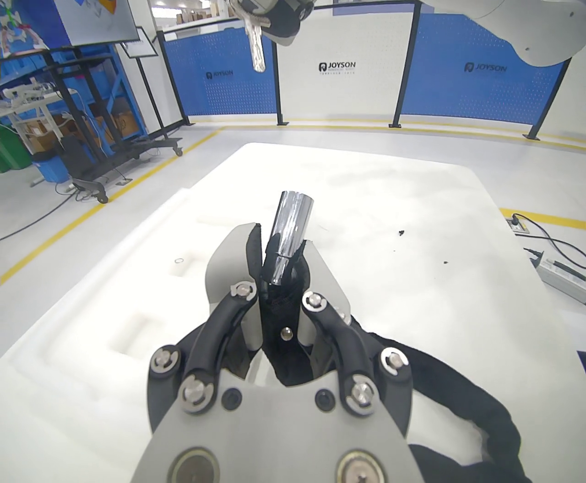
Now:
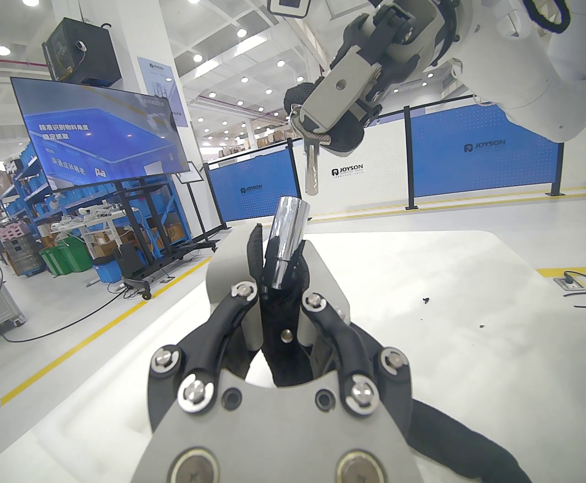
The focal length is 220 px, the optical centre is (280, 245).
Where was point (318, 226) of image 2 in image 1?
[295, 134]
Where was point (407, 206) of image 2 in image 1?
[391, 124]
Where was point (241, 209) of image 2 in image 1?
[207, 101]
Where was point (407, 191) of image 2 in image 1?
[395, 105]
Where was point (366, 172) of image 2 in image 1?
[357, 73]
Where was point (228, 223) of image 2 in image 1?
[191, 118]
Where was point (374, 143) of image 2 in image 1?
[373, 37]
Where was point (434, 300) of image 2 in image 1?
[408, 233]
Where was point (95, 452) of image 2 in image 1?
[84, 375]
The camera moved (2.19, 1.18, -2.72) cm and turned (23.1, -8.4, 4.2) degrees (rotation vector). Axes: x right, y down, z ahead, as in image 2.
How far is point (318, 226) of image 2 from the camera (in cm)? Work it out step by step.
In image 1: (295, 134)
Lens distortion: small
Corrected for the turn = (295, 134) rotated by (-23.1, 8.4, -4.2) degrees = (321, 228)
Disparity in x = 321 - 318 = 3 px, too small to triangulate
Estimated depth ≈ 298.4 cm
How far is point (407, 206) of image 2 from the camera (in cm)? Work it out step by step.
In image 1: (391, 124)
Lens distortion: small
Corrected for the turn = (391, 124) rotated by (-23.1, 8.4, -4.2) degrees = (411, 210)
Disparity in x = 411 - 407 = 4 px, too small to triangulate
Estimated depth ≈ 279.6 cm
